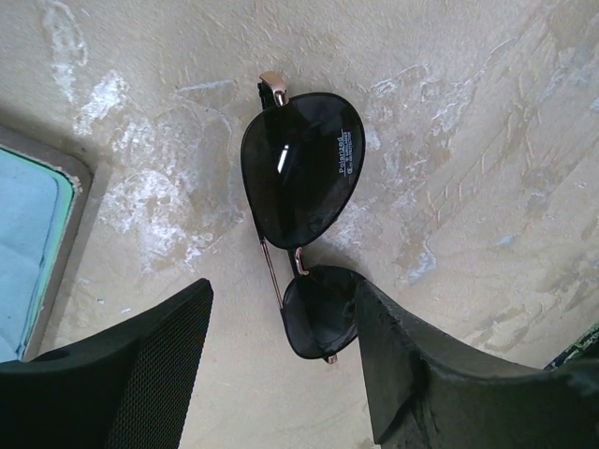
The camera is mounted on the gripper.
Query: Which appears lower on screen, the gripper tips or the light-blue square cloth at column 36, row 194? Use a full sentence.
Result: The gripper tips are lower in the image.
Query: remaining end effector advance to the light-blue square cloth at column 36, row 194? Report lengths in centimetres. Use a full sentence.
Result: To be level with the light-blue square cloth, the gripper must still advance 3.1 cm.
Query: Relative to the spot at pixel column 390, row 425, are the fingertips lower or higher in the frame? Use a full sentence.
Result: In the frame, the fingertips appear higher than the spot at pixel column 390, row 425.
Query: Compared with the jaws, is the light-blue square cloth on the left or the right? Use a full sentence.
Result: For alignment with the light-blue square cloth, the direction of travel is left.
